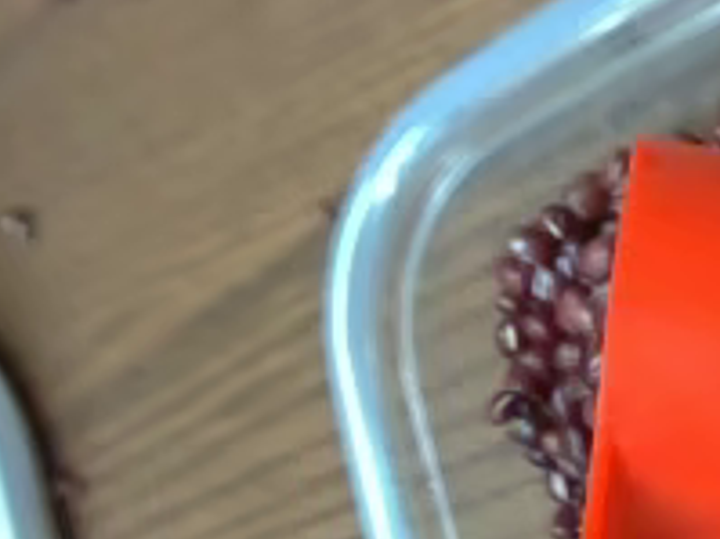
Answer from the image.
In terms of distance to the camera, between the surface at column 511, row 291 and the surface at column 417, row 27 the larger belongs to the surface at column 417, row 27.
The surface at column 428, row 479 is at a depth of 18.4 centimeters.
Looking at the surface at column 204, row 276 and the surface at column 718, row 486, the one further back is the surface at column 204, row 276.
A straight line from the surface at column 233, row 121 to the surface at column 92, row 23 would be 6.5 centimeters long.
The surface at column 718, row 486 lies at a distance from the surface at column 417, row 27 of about 17.2 centimeters.
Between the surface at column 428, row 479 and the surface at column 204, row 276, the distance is 15.3 centimeters.
